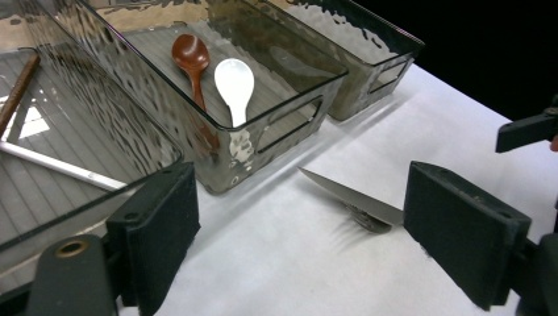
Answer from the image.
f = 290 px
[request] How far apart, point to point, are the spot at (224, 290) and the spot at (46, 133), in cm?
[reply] Estimated: 18.8 centimeters.
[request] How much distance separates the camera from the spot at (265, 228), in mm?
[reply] I'd say 222 millimeters.
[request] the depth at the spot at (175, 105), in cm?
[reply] Roughly 19.8 centimeters from the viewpoint.
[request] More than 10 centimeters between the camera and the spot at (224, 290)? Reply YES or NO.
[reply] YES
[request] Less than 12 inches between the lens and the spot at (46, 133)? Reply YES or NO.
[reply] YES
